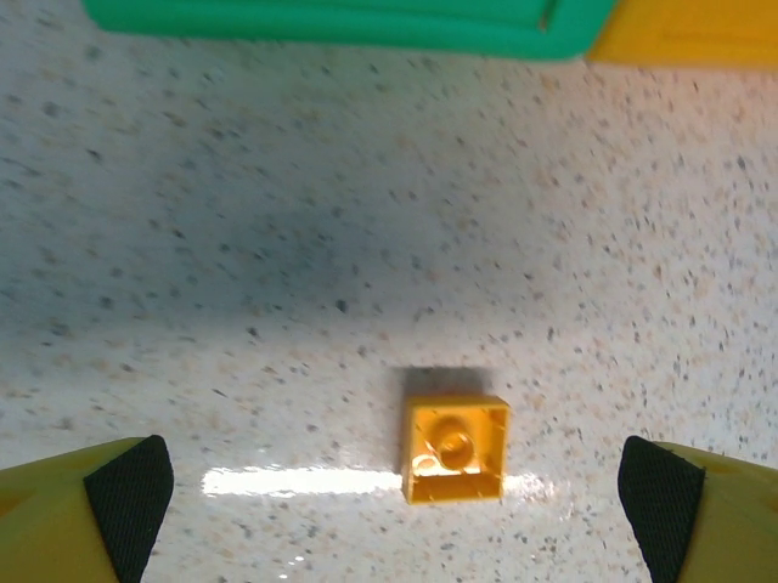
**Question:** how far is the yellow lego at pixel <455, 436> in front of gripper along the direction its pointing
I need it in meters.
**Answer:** ~0.046 m

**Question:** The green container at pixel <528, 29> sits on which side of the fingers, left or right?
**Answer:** Right

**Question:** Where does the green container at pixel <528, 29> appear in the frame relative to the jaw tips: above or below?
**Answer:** Above

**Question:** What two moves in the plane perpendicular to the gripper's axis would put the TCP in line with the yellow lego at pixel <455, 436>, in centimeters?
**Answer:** 1.9 cm to the right, 3.7 cm down

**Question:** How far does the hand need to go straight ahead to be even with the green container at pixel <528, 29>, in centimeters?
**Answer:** ~6.5 cm

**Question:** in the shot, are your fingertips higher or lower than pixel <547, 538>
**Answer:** Higher

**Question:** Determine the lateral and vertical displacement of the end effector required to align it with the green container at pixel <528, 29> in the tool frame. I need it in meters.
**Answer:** 0.032 m to the right, 0.078 m up

